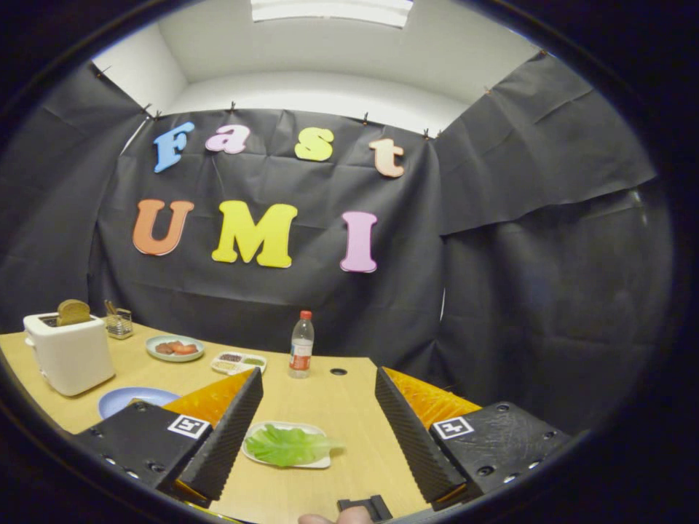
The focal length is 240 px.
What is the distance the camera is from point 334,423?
38.1 cm

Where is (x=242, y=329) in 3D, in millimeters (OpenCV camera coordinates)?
(-460, 338, 908)

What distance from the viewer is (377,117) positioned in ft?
3.85

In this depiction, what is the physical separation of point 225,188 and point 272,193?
242 millimetres

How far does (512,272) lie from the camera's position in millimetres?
666

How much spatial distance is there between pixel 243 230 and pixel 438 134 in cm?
126.6

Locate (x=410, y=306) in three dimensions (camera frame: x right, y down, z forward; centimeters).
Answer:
(29.0, 24.0, 106.9)

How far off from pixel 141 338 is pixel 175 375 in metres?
0.34

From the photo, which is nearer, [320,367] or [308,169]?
[320,367]

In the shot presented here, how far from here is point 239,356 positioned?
668 millimetres

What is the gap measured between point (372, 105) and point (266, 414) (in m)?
1.78

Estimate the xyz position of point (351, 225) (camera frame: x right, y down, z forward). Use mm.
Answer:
(10, -193, 1067)

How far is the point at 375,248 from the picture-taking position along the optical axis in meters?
1.08

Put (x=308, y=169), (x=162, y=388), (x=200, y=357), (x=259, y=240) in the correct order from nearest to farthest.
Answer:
(x=162, y=388) → (x=200, y=357) → (x=259, y=240) → (x=308, y=169)

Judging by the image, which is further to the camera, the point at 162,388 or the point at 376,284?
the point at 376,284

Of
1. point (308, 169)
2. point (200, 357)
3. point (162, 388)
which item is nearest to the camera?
point (162, 388)

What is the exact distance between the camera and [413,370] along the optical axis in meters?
1.02

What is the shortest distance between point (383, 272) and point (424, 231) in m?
0.31

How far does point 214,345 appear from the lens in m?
0.73

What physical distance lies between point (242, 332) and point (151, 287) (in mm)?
523

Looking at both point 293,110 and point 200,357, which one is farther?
point 293,110

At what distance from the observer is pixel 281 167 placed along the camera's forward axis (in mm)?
1030

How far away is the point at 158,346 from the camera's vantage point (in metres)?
0.54
